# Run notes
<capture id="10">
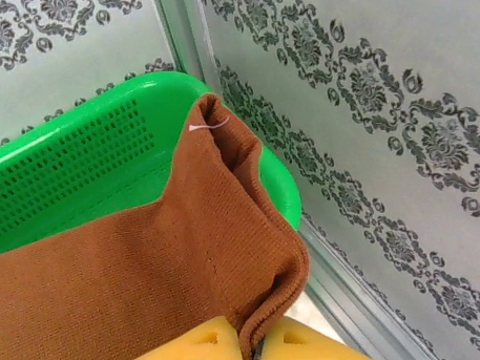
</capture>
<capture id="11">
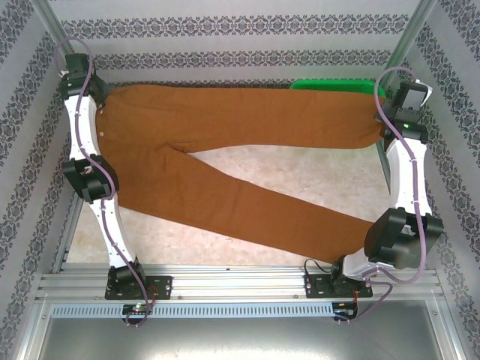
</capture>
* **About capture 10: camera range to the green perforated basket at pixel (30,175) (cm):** 44.2
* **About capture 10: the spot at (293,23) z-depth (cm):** 29.1
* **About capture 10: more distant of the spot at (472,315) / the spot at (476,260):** spot at (472,315)
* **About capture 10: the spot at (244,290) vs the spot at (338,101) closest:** spot at (244,290)
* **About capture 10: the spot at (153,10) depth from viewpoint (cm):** 42.1
